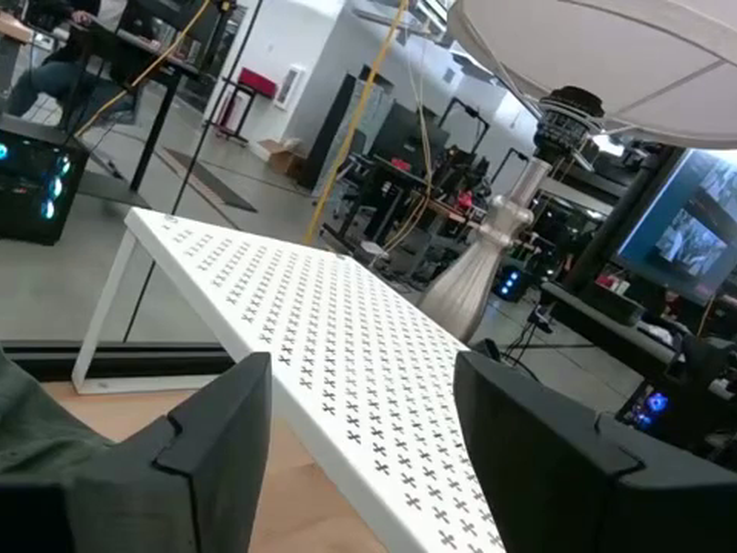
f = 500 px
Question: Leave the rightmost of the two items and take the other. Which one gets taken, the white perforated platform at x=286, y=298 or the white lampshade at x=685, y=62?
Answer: the white perforated platform

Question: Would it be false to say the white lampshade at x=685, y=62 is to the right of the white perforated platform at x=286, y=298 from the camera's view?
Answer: no

